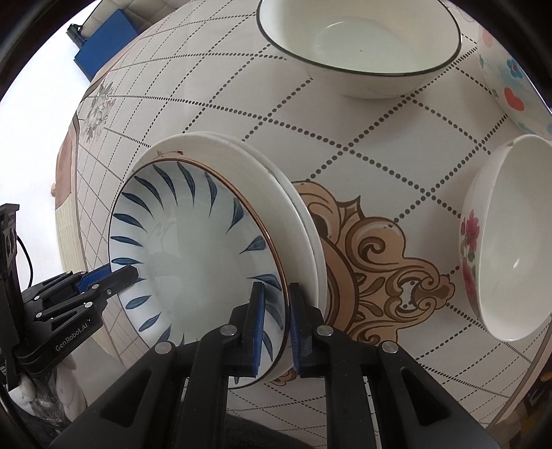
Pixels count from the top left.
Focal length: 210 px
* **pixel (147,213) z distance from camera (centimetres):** 15.6
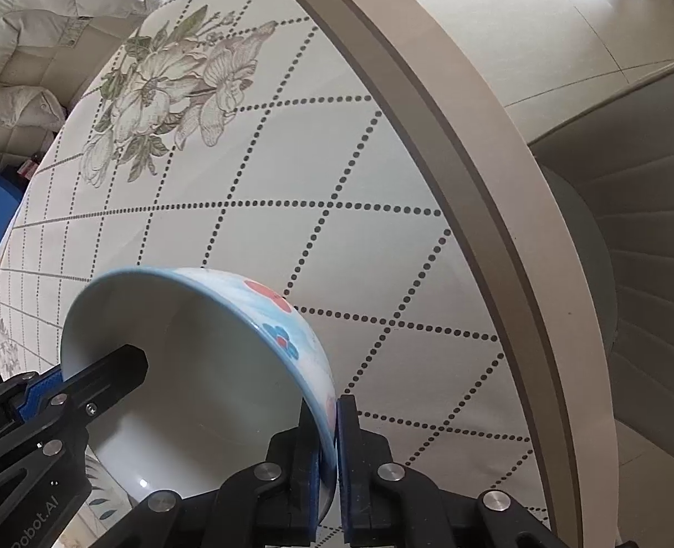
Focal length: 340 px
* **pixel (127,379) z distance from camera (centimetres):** 11.9
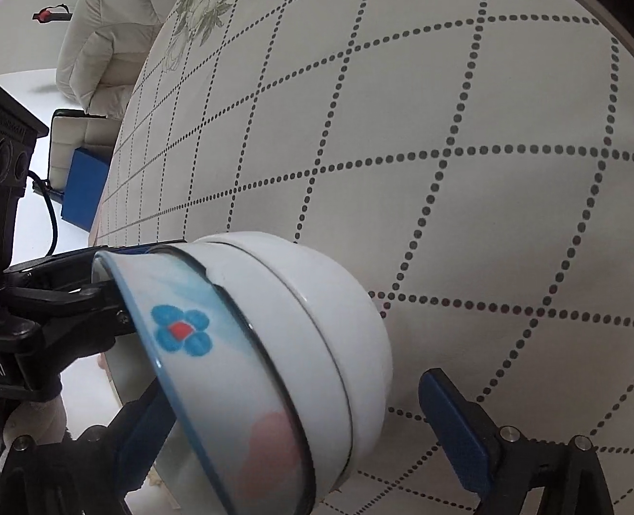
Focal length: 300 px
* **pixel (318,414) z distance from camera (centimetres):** 6.1
